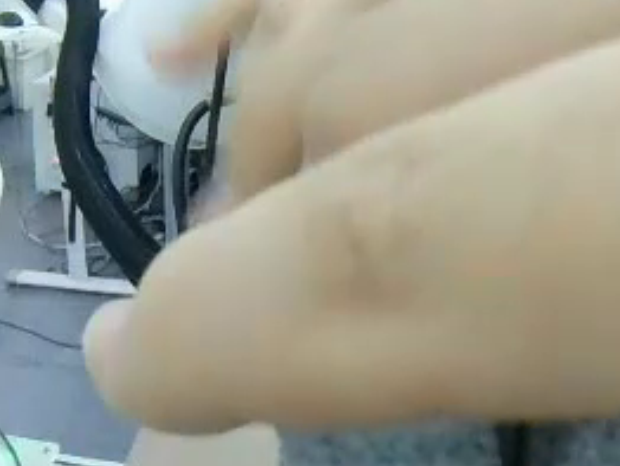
[request] From where this photo was taken, how far away is point (22,86)? I need it in metres. Leave out the unit.
[reply] 3.68
[request] From where this photo was taken, how far away is point (88,422)? I need it in metres. Leave out the unit.
[reply] 2.12
[request] From where this photo was taken, how far away is point (79,311)? I need it in metres. Leave out the unit.
[reply] 2.57
[request] From where this photo was taken, how far away is point (10,285)? I need it in metres. Leave out the unit.
[reply] 2.71
[request] From where this photo was taken, how far away is point (57,396)? I need it in metres. Leave out the unit.
[reply] 2.20
[request] From where this photo was taken, how far away is point (237,452)? I need it in metres. Leave out the unit.
[reply] 0.75
